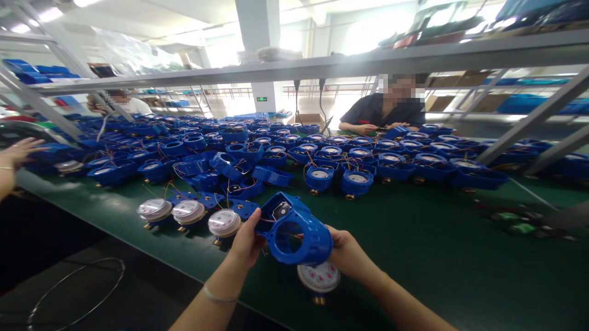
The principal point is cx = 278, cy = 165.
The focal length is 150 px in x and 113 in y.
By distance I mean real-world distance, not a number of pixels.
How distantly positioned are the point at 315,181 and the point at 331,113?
8.284 m

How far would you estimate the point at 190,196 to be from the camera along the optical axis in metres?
0.493

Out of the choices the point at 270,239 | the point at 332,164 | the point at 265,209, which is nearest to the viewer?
the point at 270,239

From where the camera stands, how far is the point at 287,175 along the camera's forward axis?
22.22 inches

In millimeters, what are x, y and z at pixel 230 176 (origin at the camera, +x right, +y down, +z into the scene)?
(-171, 50, 521)

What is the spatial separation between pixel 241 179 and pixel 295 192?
8.28 inches

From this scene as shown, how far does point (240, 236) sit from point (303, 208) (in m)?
0.132

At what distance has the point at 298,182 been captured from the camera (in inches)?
23.53

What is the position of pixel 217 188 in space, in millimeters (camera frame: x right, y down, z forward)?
(-225, 113, 548)

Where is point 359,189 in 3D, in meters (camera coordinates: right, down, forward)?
(0.245, 0.097, 0.448)

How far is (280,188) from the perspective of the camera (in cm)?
57.1

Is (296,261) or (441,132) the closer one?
(296,261)

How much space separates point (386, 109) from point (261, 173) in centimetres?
103.3

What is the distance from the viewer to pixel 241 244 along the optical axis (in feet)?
0.846

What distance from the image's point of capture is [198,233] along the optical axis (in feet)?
1.403

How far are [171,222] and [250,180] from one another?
0.947 ft

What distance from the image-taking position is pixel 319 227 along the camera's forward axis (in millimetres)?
226

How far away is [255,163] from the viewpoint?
597 mm

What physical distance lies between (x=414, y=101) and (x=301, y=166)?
81.7 cm

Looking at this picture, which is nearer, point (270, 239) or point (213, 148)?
point (270, 239)

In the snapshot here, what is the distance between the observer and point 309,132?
3.490 feet

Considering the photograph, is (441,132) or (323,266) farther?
(441,132)

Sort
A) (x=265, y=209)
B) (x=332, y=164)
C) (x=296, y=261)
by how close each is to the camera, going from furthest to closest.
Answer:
(x=332, y=164) → (x=265, y=209) → (x=296, y=261)
